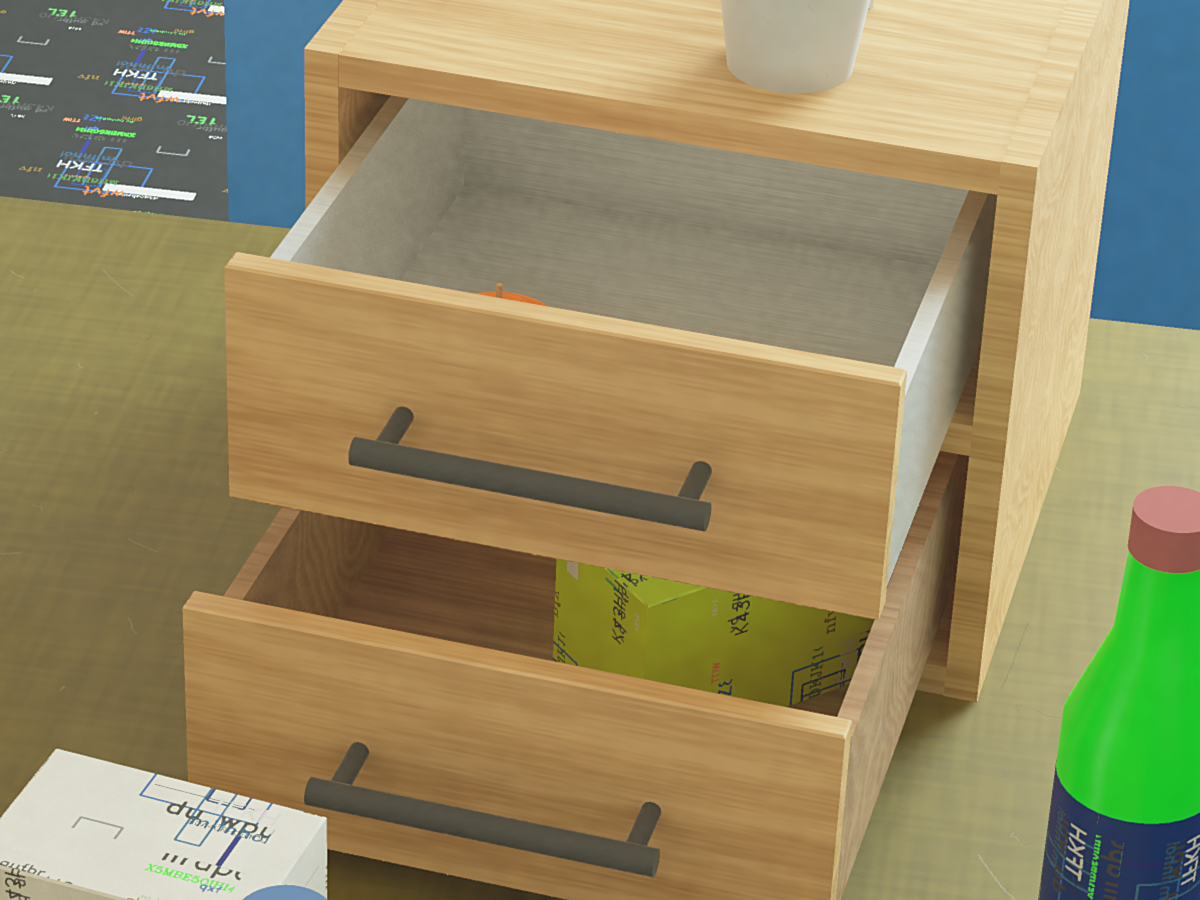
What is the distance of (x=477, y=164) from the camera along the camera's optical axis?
1.634 meters

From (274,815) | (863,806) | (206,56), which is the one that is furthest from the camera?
(206,56)

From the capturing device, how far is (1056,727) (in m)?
1.548

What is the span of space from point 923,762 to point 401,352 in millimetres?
312

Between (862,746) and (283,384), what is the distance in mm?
263

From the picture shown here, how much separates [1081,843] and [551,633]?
1.033 feet

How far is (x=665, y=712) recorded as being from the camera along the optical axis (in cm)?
135.3

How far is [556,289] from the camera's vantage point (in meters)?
1.566

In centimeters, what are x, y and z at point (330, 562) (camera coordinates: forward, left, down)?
(154.1, 11.4, 4.8)

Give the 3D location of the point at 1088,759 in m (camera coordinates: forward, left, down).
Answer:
(1.306, -0.176, 0.111)

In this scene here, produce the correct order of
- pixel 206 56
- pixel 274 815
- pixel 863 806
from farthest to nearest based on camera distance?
1. pixel 206 56
2. pixel 863 806
3. pixel 274 815

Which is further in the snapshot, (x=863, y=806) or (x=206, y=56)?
(x=206, y=56)

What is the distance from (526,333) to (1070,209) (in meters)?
0.331

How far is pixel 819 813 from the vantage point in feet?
4.455

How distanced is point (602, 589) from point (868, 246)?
8.86 inches

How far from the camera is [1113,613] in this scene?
1621 mm

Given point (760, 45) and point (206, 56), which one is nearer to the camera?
point (760, 45)

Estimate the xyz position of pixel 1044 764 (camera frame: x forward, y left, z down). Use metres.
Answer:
(1.525, -0.187, 0.132)

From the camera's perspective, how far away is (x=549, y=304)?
1.555 m

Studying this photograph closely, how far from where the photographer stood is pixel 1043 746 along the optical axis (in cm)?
153.6

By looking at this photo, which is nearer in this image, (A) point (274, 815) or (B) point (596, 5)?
(A) point (274, 815)

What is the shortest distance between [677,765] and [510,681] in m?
0.070

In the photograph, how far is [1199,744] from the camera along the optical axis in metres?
1.299
